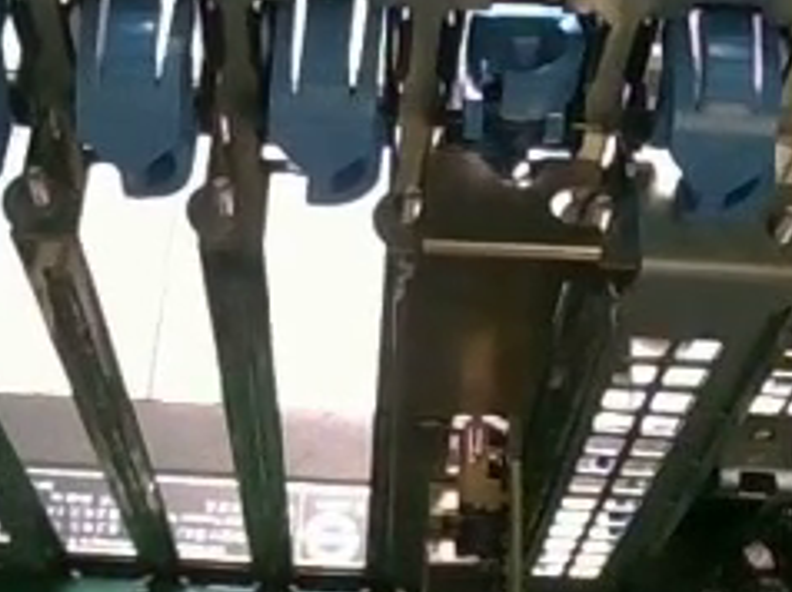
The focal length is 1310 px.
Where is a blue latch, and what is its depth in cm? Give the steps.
Pixel: (138, 128)
Edge pixels: (78, 91), (191, 91)
Apparent size = 191 − 78 = 113 px
True size ≈ 1.1 cm
Distance = focal length × true size ÷ apparent size = 1310 × 1.1 ÷ 113 = 12.8 cm
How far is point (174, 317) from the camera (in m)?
0.270
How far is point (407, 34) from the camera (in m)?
0.139
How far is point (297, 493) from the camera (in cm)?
24.8
